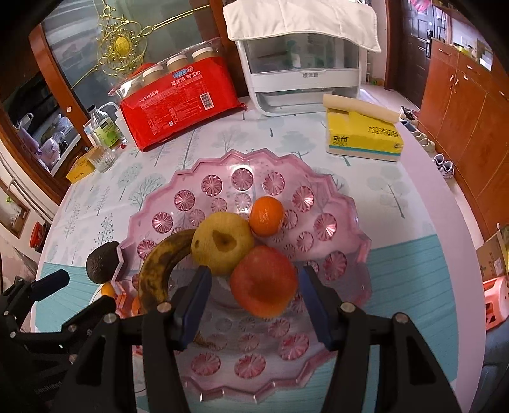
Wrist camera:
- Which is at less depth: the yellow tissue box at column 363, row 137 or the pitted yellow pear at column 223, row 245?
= pitted yellow pear
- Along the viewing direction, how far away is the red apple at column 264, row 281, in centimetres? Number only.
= 15.7
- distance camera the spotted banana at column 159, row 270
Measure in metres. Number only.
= 0.190
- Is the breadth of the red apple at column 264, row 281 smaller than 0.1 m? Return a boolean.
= True
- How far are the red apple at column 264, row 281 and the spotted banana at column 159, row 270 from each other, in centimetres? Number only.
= 11.8
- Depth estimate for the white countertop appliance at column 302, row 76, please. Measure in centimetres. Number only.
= 29.4
